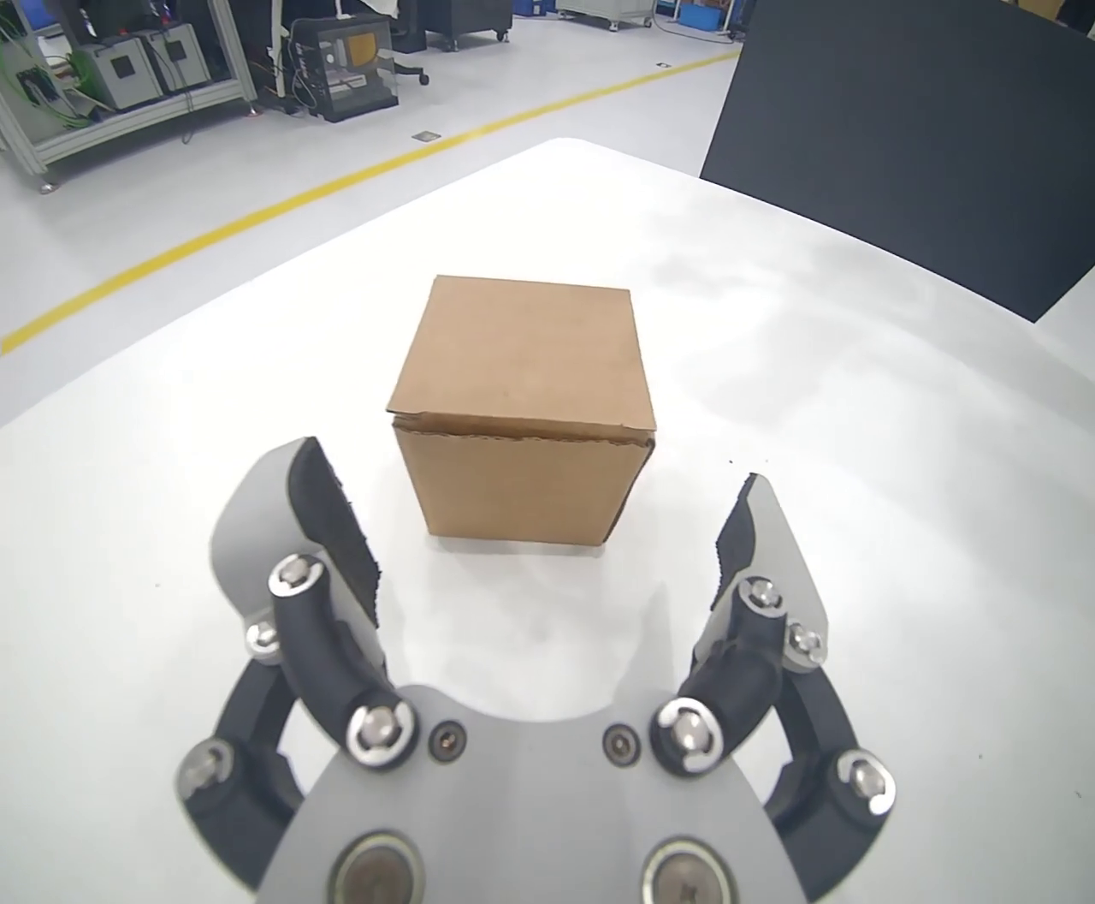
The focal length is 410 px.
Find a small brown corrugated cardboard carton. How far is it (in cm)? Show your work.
Pixel: (523, 422)
Edge pixels: (390, 402), (654, 420)
Span in pixels = √((654 - 390)² + (420 - 402)²) = 265 px
Actual span ≈ 8.0 cm
Depth = focal length · actual span / span in pixels = 410 · 8.0 / 265 = 12.4 cm
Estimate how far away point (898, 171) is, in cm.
69.0
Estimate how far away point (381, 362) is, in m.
0.252
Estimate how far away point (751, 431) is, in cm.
23.5
